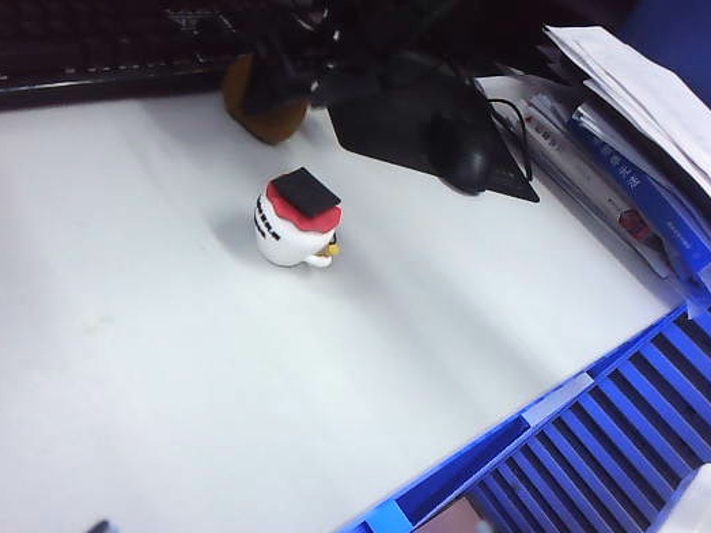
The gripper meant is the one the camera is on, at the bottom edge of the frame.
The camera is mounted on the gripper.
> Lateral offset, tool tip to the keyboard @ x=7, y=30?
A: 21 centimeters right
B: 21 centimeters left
B
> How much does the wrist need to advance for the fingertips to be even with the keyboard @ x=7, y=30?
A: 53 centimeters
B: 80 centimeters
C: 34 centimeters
C
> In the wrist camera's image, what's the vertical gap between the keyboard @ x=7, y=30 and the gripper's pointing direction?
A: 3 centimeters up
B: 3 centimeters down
A
